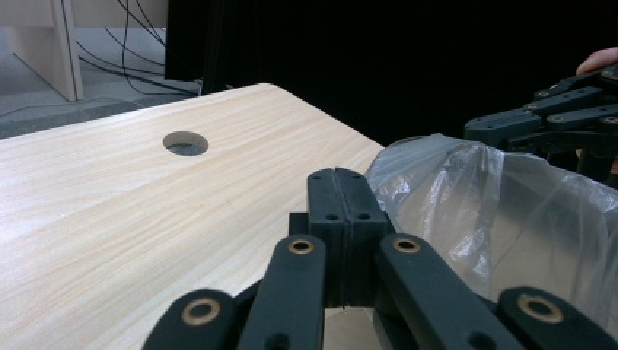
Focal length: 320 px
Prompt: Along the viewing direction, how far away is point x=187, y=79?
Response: about 1497 mm

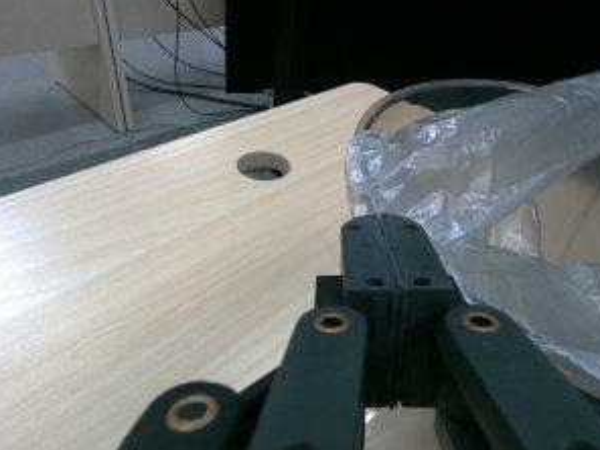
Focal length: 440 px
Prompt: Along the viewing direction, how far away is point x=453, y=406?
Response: about 70 mm

